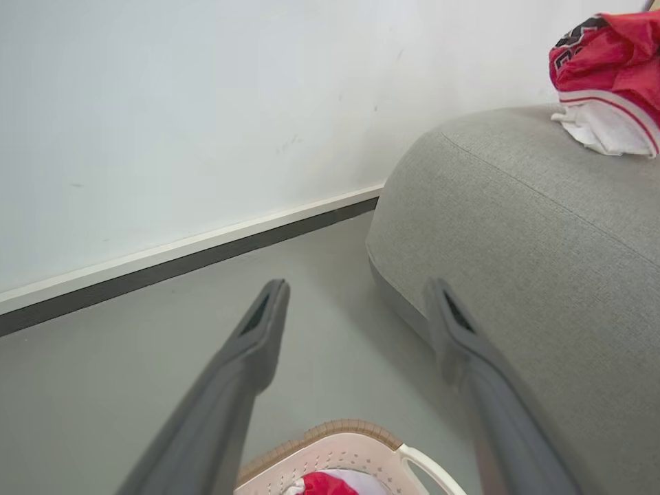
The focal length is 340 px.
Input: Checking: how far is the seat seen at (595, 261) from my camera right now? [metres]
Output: About 0.296 m.
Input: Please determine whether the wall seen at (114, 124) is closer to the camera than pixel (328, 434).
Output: Nope.
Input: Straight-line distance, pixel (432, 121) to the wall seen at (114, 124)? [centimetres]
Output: About 63.6 cm.
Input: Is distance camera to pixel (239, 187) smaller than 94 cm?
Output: Yep.
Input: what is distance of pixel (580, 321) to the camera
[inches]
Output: About 11.9 in.
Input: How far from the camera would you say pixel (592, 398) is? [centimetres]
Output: About 30.6 cm.
